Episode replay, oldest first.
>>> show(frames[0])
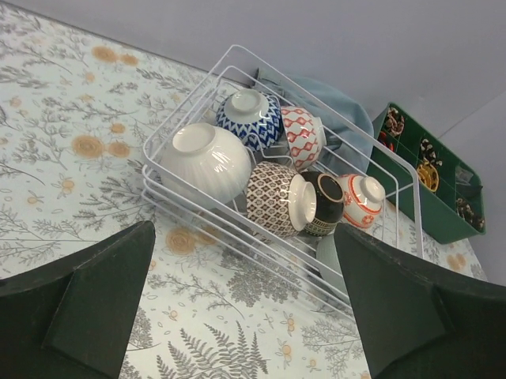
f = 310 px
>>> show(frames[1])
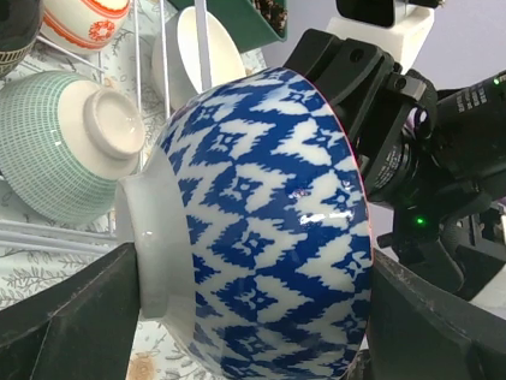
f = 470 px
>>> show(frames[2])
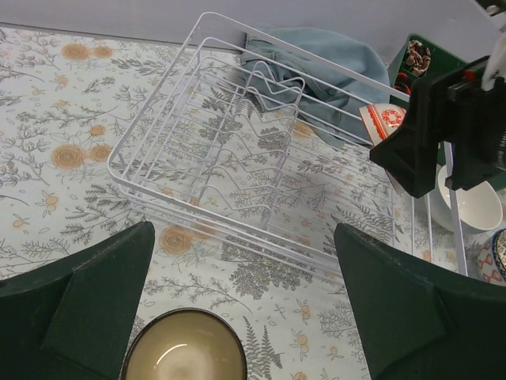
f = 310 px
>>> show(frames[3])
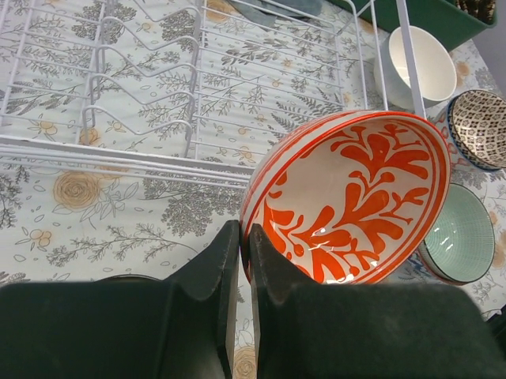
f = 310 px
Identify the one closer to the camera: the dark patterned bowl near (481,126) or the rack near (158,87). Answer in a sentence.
The rack is closest.
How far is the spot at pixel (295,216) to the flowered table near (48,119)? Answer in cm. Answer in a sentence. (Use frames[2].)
I get 37.5 cm.
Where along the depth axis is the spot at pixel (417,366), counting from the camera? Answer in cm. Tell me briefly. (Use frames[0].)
Estimated at 8.0 cm.
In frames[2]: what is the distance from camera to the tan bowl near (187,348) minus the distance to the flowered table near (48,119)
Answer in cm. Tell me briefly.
Estimated -9.7 cm.
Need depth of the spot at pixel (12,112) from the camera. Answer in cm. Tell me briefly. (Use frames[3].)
Around 29.0 cm.
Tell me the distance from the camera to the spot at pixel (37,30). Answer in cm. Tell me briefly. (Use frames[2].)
About 49.7 cm from the camera.
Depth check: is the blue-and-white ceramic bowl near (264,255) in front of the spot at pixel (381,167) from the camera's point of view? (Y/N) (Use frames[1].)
Y
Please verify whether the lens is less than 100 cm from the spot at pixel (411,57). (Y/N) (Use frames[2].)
Y
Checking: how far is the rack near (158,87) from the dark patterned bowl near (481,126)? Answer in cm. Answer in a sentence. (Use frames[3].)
It comes to 46.2 cm.
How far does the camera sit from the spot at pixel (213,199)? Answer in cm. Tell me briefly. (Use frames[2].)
About 43.3 cm from the camera.
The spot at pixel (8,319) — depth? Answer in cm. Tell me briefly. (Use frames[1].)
Somewhere near 8.5 cm.
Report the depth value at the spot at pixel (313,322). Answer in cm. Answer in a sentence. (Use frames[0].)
The depth is 44.1 cm.
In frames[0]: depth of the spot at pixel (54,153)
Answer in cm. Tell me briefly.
39.6 cm.
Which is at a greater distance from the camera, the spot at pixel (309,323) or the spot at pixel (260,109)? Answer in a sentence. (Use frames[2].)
That would be the spot at pixel (260,109).
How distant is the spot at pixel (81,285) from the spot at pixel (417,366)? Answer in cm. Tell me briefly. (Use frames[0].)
Roughly 9.3 cm in a straight line.
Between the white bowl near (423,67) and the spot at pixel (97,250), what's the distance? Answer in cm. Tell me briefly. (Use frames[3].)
Around 49.0 cm, point to point.
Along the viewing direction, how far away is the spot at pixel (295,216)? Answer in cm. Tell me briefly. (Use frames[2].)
Maybe 45.5 cm.
